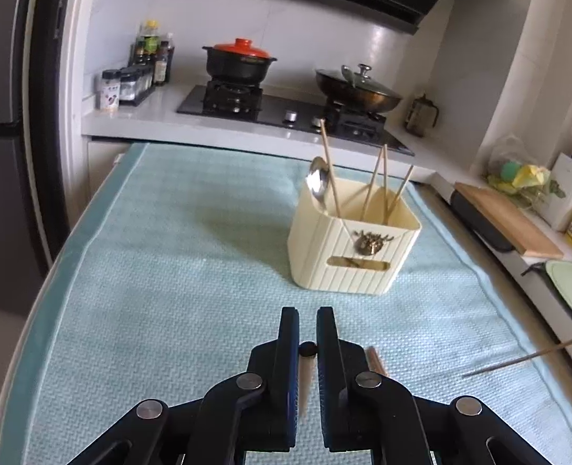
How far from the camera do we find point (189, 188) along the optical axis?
61.7 centimetres

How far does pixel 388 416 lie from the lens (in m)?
0.059

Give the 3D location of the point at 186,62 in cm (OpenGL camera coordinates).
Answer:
(-41.0, 68.2, -113.3)

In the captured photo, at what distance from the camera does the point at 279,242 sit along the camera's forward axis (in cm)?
53.7

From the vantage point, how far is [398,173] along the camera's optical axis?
89.7 centimetres

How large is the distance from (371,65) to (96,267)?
1.308m

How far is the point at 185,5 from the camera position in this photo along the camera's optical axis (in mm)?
997

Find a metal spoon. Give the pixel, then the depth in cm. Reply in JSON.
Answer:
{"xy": [318, 180], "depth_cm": 47.3}

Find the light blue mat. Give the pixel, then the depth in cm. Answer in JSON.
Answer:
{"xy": [181, 285], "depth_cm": 41.2}

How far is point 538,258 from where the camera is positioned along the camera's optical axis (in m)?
0.576

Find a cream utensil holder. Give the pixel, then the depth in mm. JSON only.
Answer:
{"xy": [353, 238], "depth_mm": 410}

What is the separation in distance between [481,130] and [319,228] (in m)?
0.942

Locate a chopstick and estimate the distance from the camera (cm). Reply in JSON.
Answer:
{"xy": [561, 345], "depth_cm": 41.4}

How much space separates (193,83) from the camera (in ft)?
3.820

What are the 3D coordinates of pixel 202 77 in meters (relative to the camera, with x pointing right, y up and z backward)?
(-0.345, 0.629, -1.185)

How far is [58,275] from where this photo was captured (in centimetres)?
35.9

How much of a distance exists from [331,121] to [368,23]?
1.741ft

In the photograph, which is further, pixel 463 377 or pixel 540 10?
pixel 540 10

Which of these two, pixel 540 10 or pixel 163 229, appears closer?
pixel 163 229

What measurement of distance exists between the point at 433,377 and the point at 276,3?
1.313 m

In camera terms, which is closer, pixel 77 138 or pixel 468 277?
pixel 468 277
